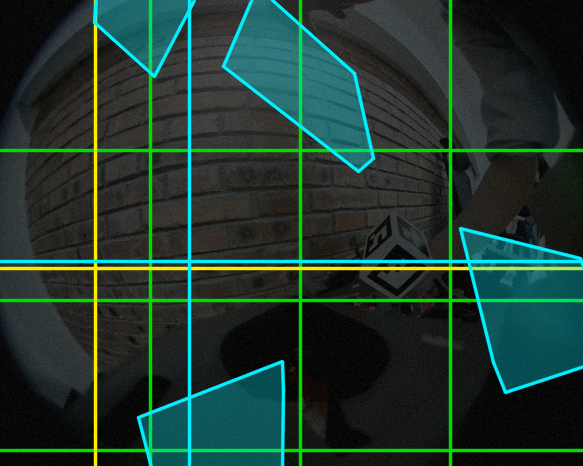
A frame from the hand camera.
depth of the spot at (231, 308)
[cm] 30.0cm.
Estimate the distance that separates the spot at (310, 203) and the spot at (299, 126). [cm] 18.7cm.
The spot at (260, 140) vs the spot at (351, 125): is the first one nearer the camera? Yes.
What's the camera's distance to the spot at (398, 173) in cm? 40.8cm.
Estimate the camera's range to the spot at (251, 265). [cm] 29.6cm.
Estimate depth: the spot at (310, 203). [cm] 31.7cm.
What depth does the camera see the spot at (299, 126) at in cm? 27.1cm.
